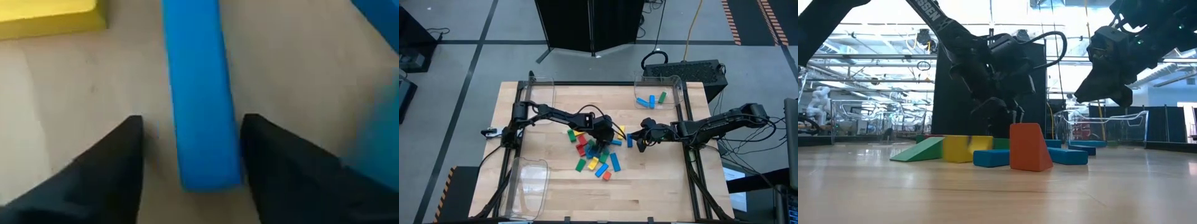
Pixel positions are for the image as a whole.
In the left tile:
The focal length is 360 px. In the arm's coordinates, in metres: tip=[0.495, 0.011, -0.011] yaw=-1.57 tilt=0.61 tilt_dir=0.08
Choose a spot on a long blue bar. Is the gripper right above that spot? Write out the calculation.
Long blue bar: at (195, 49)
Spot straight below the gripper: (195, 138)
Gap right in the picture ≈ 0.000 m
Gap up in the picture ≈ 0.018 m
Picture right, in the arm's axes = (cos(yaw), sin(yaw)) = (cos(-1.57), sin(-1.57)) = (0.001, -1.000)
Picture up, in the arm's axes = (-sin(yaw), cos(yaw)) = (1.000, 0.001)
Move = gap right * picture right + gap up * picture up = 0.000 * (0.001, -1.000) + 0.018 * (1.000, 0.001) = (0.018, 0.000) m
New position = tip + move = (0.495, 0.011) + (0.018, 0.000) = (0.513, 0.011) m
Length of the move = sqrt(0.018^2 + 0.000^2) = 0.018 m
Lined up (within 0.02 m)? 0.018 < 0.02, so yes
